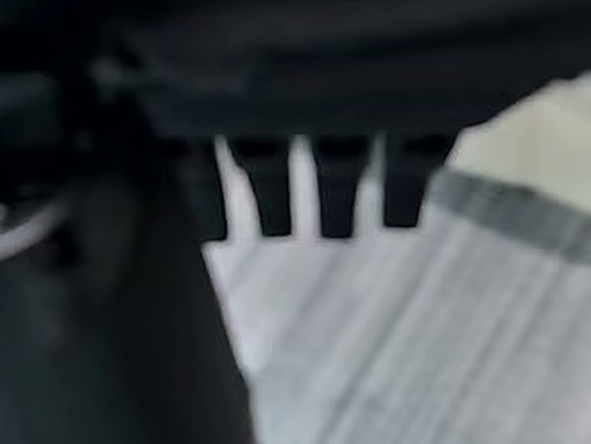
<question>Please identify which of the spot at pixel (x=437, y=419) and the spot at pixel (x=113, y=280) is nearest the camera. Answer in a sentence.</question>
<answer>The nearer one is the spot at pixel (x=113, y=280).</answer>
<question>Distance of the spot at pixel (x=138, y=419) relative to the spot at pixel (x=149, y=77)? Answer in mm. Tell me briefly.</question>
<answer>About 48 millimeters, straight-line.</answer>
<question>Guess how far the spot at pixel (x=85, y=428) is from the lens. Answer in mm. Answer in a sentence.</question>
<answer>It's roughly 75 millimeters from the lens.</answer>
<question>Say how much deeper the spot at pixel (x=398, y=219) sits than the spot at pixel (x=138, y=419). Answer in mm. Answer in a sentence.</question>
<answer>The gap is 49 millimeters.</answer>
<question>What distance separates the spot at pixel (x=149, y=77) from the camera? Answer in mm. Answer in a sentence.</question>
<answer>It's roughly 65 millimeters from the lens.</answer>
